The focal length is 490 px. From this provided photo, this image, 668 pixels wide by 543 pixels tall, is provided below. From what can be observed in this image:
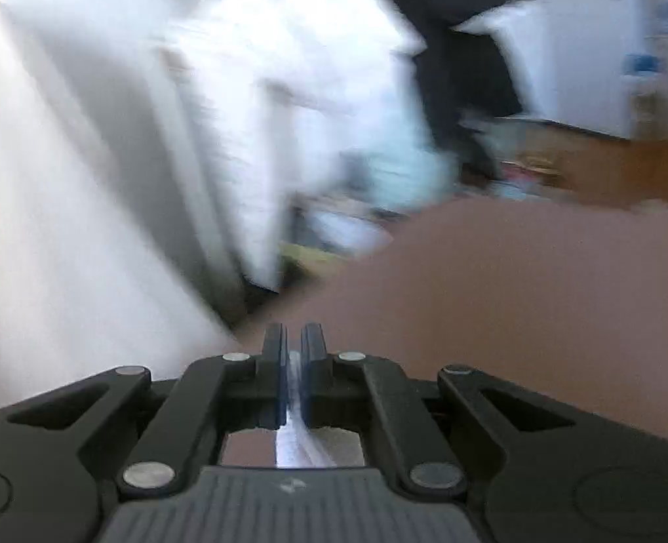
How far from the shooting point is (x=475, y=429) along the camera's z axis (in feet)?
0.261

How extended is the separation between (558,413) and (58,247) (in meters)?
0.709

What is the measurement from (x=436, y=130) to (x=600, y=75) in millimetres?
2171

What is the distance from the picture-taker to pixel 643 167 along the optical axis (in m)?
2.234

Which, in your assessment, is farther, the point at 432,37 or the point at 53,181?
the point at 432,37

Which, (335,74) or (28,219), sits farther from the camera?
(335,74)

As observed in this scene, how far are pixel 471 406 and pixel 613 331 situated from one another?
0.528 meters

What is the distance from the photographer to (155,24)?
100.7 cm

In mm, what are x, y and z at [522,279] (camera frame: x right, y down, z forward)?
(263, 14, 647)

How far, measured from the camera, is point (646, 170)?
2.187 meters

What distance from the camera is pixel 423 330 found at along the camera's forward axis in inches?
23.71

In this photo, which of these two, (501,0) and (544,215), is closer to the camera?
(544,215)

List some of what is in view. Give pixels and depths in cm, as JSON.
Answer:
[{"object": "bed", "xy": [580, 300], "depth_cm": 57.7}]

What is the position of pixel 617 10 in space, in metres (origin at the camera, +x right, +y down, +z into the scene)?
(1.801, -1.542, 2.337)

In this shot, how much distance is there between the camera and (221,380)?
94 mm

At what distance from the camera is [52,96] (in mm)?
650

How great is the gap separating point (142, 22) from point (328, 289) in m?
0.791

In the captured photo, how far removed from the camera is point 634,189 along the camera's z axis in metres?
2.022
